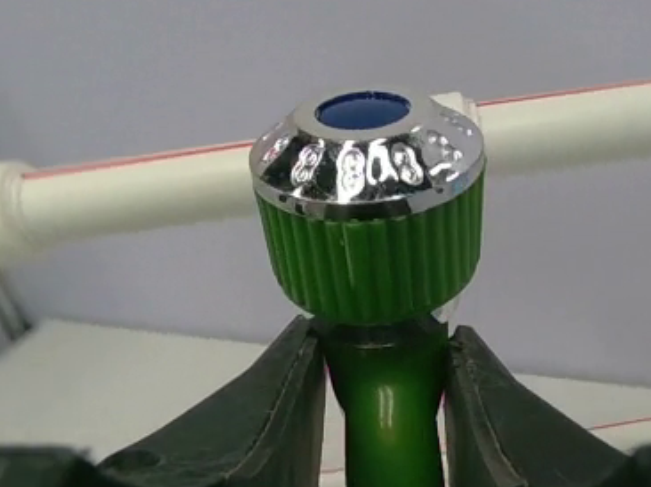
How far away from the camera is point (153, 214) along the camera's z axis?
0.237 meters

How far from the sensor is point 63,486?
0.113 feet

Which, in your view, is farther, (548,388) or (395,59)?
(548,388)

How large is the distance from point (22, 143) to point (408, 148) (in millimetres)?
780

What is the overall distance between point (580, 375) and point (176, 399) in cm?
41.6

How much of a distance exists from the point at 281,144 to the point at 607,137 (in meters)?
0.144

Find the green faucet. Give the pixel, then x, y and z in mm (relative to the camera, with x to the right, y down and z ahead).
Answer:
(392, 436), at (11, 33, 117)

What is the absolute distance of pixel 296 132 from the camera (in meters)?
0.113

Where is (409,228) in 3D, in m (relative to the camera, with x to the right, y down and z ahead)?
(0.013, -0.002, 0.105)

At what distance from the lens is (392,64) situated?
1.842 feet

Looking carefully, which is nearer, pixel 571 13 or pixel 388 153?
pixel 388 153

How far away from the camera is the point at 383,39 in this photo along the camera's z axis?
0.554 m

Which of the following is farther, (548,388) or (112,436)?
(112,436)

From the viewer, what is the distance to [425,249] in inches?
4.24

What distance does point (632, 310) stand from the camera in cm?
58.2

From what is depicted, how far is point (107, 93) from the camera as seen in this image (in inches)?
27.89

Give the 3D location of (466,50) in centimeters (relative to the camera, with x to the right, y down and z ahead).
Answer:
(10.9, -14.8, 52.8)

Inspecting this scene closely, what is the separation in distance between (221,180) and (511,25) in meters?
0.349
